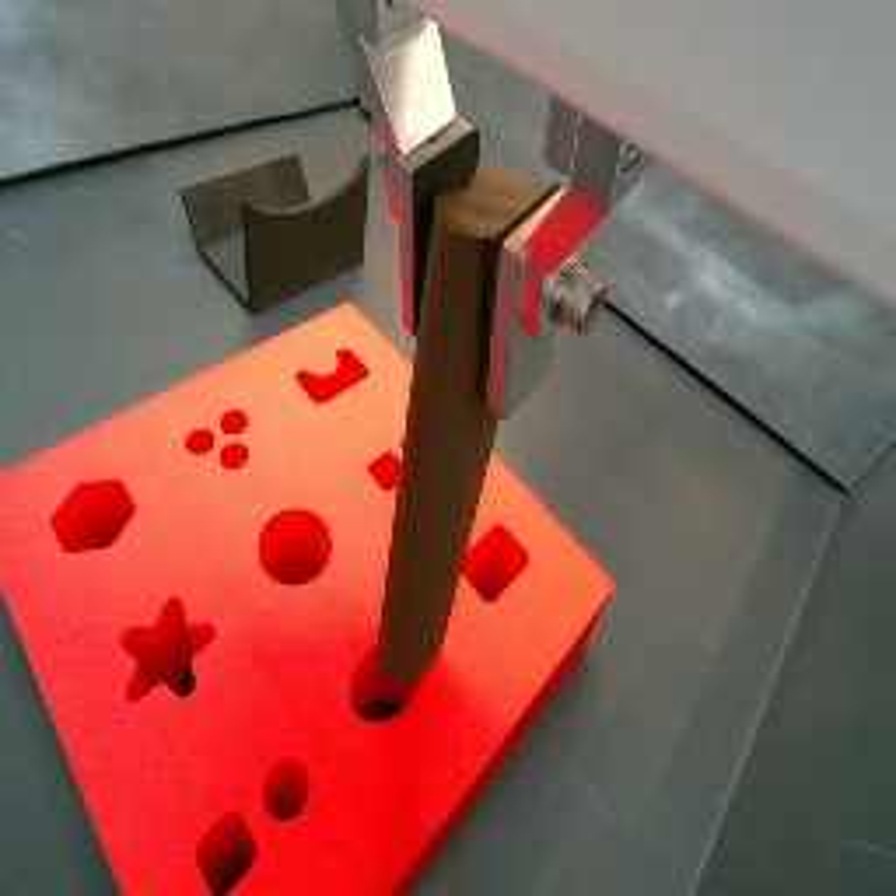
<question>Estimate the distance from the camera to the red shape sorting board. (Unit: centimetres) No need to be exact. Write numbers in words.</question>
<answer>twenty-five centimetres</answer>
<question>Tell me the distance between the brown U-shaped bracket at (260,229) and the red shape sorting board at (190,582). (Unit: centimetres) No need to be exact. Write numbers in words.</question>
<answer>twenty-three centimetres</answer>
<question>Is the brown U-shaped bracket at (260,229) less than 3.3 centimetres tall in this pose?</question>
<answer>no</answer>
